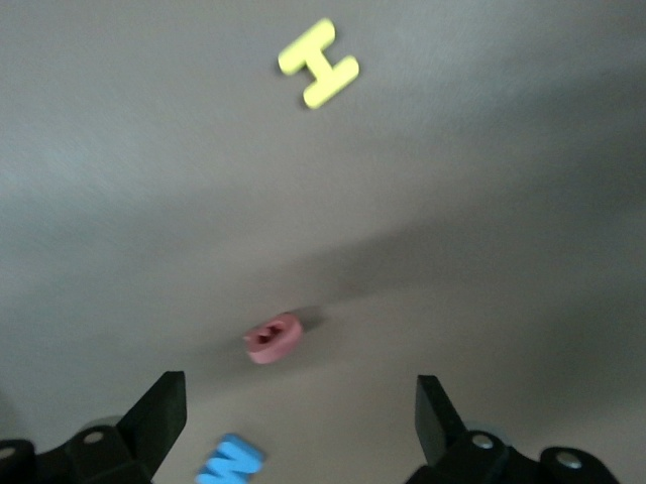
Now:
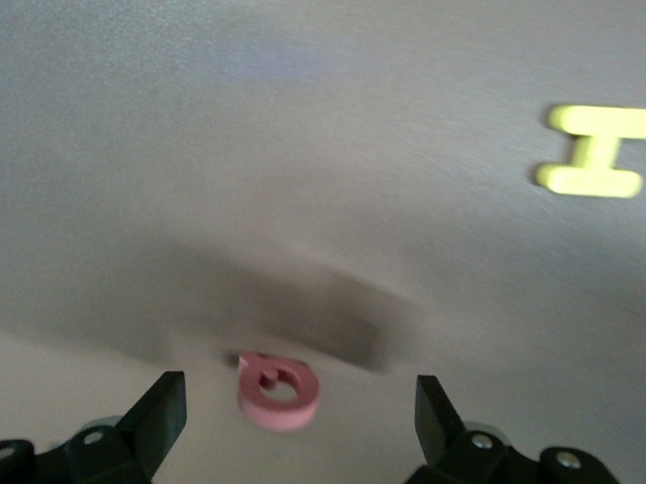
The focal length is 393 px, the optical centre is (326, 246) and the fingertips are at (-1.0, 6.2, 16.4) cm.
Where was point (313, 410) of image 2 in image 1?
[296, 332]
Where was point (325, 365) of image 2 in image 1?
[301, 305]
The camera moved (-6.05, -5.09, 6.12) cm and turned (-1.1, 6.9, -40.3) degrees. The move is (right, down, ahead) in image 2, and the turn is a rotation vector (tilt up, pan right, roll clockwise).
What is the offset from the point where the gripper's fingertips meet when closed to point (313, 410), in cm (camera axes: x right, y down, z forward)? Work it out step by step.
Match in image 1: (296, 332)
Lens distortion: small
With the camera's turn undone = (296, 332) rotated by (1.1, -6.9, 40.3) degrees = (204, 270)
Parallax in y = 270 - 410 = -140 px
Pixels from centre = 270 - 246 = 24 px
Depth = (focal length × move down - pixels from centre × move ahead) / parallax = (393 × (-5.09) - 24 × 6.12) / (-140) = (-2000.37 - 146.88) / (-140) = -2147.25 / (-140) = 15.3 cm
Right of the camera = (x - centre x) × depth / focal length = (313 - 326) × 15.3 / 393 = -0.5 cm
Down from the camera = (y - centre y) × depth / focal length = (410 - 246) × 15.3 / 393 = 6.4 cm
Offset = (right, down, depth) - fingertips = (-0.5, 6.4, 15.3) - (-1.0, 6.2, 16.4) = (0.5, 0.2, -1.1) cm
Between the fingers? yes
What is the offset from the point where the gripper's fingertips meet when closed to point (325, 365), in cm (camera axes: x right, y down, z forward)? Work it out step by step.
Match in image 1: (301, 305)
Lens distortion: small
With the camera's turn undone = (301, 305) rotated by (1.1, -6.9, 40.3) degrees = (226, 252)
Parallax in y = 252 - 365 = -113 px
Pixels from centre = 252 - 246 = 6 px
Depth = (focal length × move down - pixels from centre × move ahead) / parallax = (393 × (-5.09) - 6 × 6.12) / (-113) = (-2000.37 - 36.72) / (-113) = -2037.09 / (-113) = 18.0 cm
Right of the camera = (x - centre x) × depth / focal length = (325 - 326) × 18.0 / 393 = 0.0 cm
Down from the camera = (y - centre y) × depth / focal length = (365 - 246) × 18.0 / 393 = 5.5 cm
Offset = (right, down, depth) - fingertips = (0.0, 5.5, 18.0) - (-1.0, 6.2, 16.4) = (1.0, -0.7, 1.6) cm
Between the fingers? no
